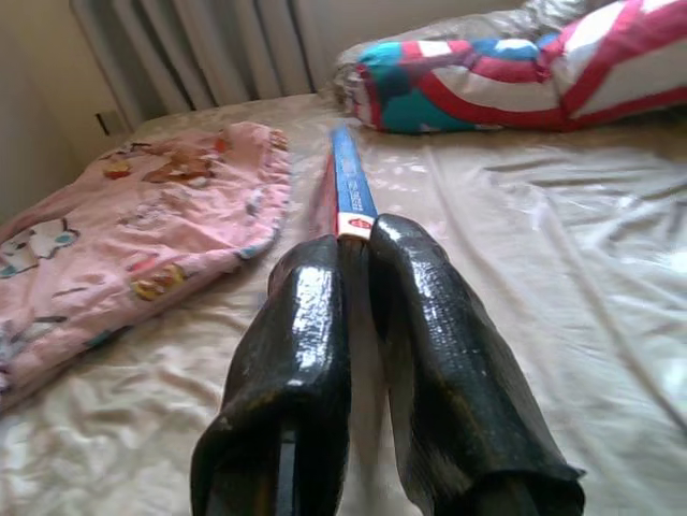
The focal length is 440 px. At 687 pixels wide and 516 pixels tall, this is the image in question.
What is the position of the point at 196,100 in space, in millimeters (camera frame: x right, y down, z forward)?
(-475, -493, 1387)

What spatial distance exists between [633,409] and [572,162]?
0.497m

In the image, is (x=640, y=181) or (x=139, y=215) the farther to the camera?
(x=139, y=215)

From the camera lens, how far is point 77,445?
0.471 meters

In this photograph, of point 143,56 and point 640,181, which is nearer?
point 640,181

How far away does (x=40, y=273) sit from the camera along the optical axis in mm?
741

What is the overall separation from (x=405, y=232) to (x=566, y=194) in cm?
71.1

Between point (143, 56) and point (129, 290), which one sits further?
point (143, 56)

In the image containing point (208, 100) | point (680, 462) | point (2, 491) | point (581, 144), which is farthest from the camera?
point (208, 100)

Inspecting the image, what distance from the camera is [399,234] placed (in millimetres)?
82

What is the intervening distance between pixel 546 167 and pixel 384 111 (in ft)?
1.200

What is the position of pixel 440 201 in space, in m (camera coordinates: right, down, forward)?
(0.169, -0.089, 0.745)

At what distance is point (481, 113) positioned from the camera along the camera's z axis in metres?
0.875

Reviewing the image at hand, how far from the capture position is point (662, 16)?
2.242ft

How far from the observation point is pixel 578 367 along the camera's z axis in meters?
0.445

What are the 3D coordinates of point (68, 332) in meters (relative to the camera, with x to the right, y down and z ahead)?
(-0.364, 0.106, 0.563)

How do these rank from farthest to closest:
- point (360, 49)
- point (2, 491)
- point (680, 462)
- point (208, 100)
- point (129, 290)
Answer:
point (208, 100), point (360, 49), point (129, 290), point (2, 491), point (680, 462)

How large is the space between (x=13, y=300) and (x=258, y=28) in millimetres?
964

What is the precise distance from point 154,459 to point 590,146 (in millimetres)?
852

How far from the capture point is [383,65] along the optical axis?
923mm

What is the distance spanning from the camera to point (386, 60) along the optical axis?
92.3 cm

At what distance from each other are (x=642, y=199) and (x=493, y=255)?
0.259 m

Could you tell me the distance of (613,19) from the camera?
0.743 meters
